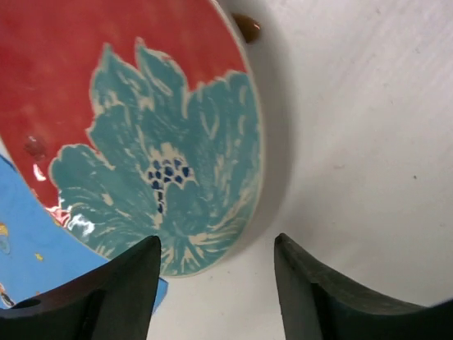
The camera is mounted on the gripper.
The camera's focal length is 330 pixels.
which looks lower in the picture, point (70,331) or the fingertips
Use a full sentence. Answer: Point (70,331) is lower in the picture.
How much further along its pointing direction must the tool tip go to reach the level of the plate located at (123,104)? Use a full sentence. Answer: The remaining forward travel before the fingers are even with the plate located at (123,104) is 84 mm.
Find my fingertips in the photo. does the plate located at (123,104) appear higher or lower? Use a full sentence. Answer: The plate located at (123,104) is higher in the photo.
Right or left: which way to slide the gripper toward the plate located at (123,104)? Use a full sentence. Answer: To reach the plate located at (123,104), the hand has to go left.
